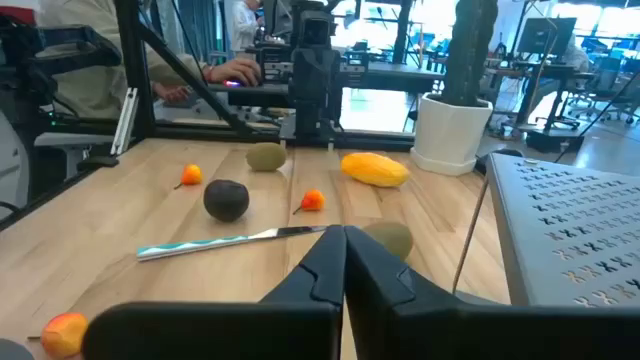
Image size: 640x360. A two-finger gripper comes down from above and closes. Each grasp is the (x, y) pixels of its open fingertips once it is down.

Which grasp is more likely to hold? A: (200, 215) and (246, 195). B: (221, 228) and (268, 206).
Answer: A

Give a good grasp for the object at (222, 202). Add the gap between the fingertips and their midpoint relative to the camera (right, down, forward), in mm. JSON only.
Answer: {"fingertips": [[192, 205], [259, 208]], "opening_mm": 88, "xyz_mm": [-121, 33, 430]}

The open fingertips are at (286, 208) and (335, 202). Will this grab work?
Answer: Yes

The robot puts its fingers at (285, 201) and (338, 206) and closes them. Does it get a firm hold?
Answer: Yes

